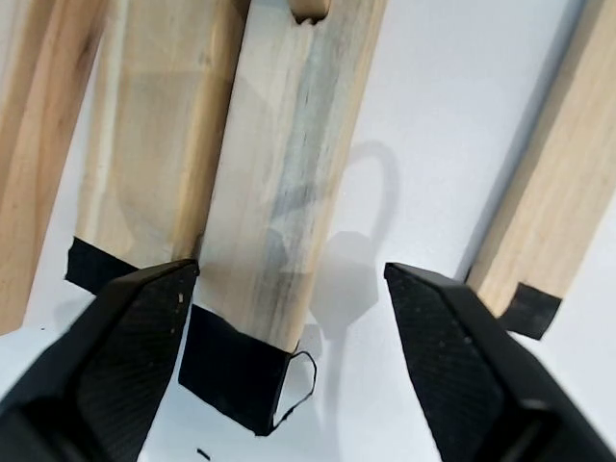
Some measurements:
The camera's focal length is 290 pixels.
Prompt: What depth would a depth sensor at the camera report for the point at 507,324? In centimetres, please. Write numbers in words.
Response: Nine centimetres.

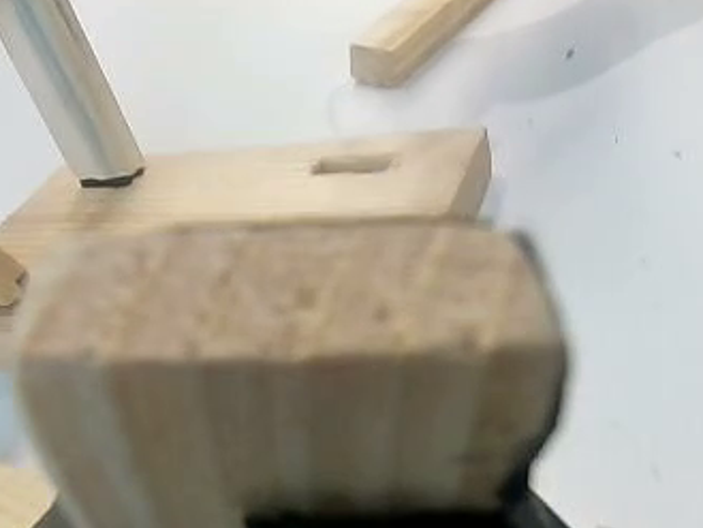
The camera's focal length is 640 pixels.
Prompt: What depth would a depth sensor at the camera report for the point at 684,398? In centimetres, please. Write numbers in words.
Response: Eighteen centimetres.

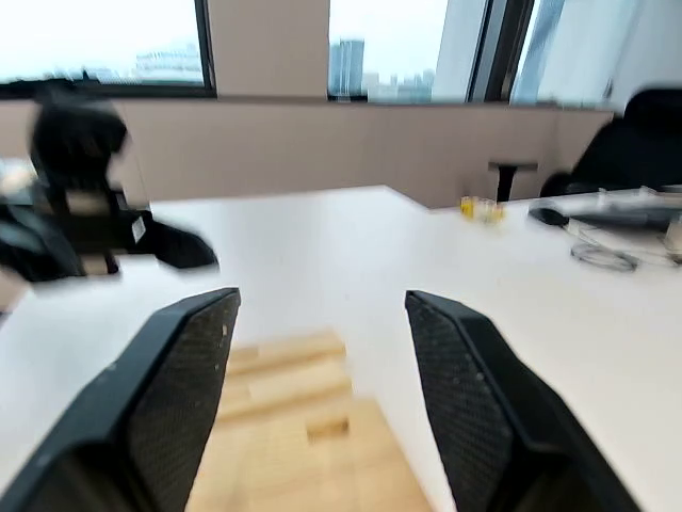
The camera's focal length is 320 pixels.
Prompt: What depth would a depth sensor at the camera report for the point at 43,179? In centimetres, please. Write numbers in words.
Response: Eighteen centimetres.

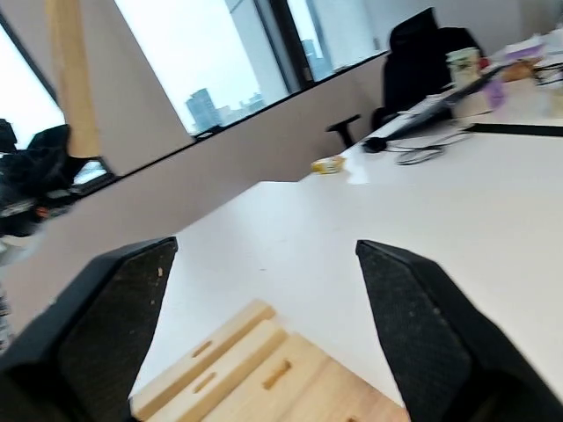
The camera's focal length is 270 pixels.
Prompt: What depth would a depth sensor at the camera report for the point at 451,55? In centimetres, please. Write numbers in words.
Response: Eighty-seven centimetres.

